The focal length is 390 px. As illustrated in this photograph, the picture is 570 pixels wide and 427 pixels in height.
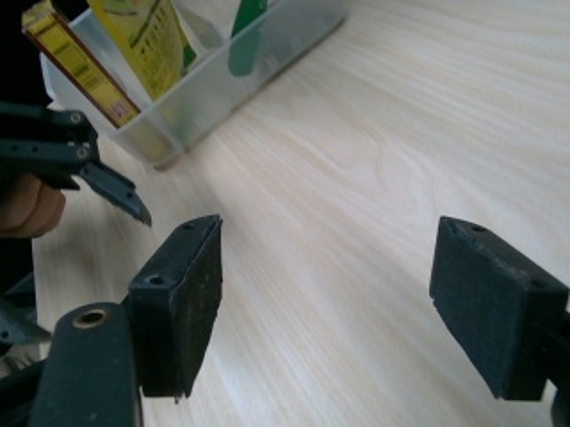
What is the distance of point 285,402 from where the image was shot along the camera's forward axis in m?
0.170

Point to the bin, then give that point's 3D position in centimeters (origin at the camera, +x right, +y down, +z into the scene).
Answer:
(205, 80), at (-5.8, -9.7, 28.5)

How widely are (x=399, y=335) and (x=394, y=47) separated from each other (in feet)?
0.689

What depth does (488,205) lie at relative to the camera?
181mm

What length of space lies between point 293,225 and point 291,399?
9.4cm

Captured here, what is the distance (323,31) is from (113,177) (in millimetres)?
217

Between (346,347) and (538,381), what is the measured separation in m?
0.108

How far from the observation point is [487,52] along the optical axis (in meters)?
0.236

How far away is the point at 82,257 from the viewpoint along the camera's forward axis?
30.3 cm

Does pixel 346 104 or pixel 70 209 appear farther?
pixel 70 209

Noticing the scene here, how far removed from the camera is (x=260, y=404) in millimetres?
175

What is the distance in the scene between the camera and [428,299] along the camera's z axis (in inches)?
6.65

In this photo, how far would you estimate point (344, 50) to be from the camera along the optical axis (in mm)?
304

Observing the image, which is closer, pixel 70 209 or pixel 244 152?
pixel 244 152

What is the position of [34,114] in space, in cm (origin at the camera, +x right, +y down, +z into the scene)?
(-13.2, -5.2, 20.4)

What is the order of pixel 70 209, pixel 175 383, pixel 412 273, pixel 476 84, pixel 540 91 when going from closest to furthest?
pixel 175 383, pixel 412 273, pixel 540 91, pixel 476 84, pixel 70 209

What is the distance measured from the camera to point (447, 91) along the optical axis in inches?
9.15

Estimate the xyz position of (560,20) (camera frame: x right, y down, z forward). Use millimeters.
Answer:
(163, -114, 225)
